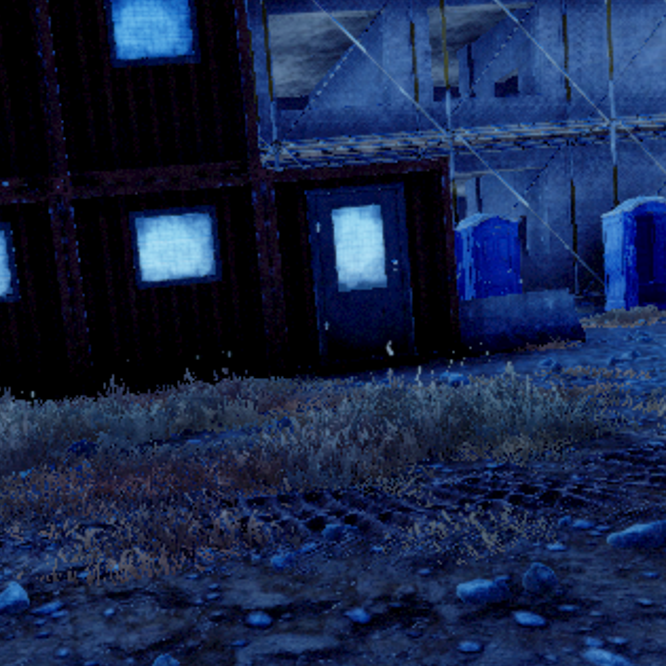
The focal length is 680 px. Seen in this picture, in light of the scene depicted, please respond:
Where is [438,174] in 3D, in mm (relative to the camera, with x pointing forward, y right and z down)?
(9236, 1257, -1988)

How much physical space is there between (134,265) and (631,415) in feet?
18.1

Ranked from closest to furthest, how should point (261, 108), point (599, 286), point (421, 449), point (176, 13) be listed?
point (421, 449)
point (176, 13)
point (261, 108)
point (599, 286)

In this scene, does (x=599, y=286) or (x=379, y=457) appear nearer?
(x=379, y=457)

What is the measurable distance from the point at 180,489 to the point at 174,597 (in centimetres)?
131

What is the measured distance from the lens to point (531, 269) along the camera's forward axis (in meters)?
18.9

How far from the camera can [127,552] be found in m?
2.67

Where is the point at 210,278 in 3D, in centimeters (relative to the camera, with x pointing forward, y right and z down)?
(830, -156, -66)

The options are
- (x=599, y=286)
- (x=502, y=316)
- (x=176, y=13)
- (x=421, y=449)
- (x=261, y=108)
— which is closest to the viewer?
(x=421, y=449)

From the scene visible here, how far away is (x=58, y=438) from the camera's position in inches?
210

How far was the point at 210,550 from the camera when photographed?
2.64 metres

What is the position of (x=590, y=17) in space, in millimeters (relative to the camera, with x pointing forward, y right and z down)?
(19208, 6248, -7850)

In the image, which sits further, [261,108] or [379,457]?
[261,108]

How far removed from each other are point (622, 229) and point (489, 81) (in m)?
7.77

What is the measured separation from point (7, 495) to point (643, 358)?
22.2 feet

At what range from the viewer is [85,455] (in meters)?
4.58

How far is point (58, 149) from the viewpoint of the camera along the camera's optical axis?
25.1ft

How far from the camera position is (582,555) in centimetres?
255

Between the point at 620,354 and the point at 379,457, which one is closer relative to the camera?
the point at 379,457

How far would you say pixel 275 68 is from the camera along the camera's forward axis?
21781 mm

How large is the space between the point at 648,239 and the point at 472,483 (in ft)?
50.3

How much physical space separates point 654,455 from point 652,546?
52.7 inches

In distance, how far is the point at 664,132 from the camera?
1967 centimetres
